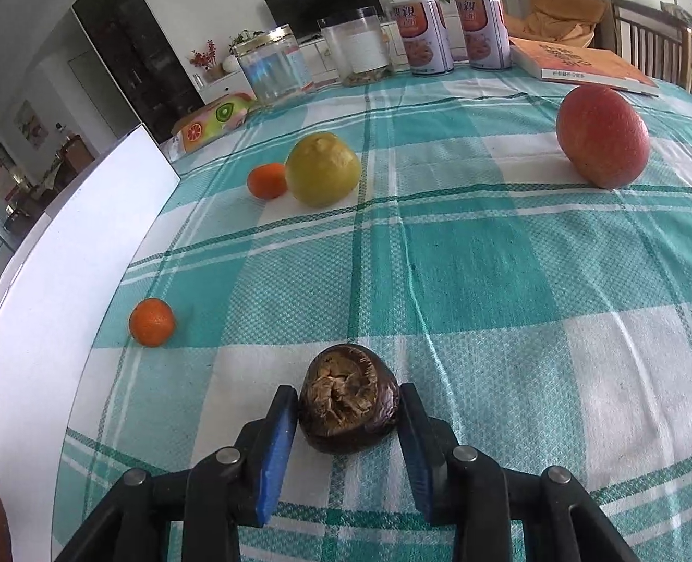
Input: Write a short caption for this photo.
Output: A black gripper closes in on a small item on a checked tablecloth, with several other items spread across the table.
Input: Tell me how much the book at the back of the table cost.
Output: I can't tell what the book cost from a photo.
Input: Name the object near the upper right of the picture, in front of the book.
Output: A red apple
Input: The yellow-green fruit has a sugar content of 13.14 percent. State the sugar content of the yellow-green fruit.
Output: 13.14 percent
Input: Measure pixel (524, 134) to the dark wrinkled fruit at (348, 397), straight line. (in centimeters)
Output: 24.6 cm
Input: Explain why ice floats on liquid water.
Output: Ice floats because water expands as it freezes, making it less dense than the liquid.
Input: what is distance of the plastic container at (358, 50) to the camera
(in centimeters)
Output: 35.9 cm
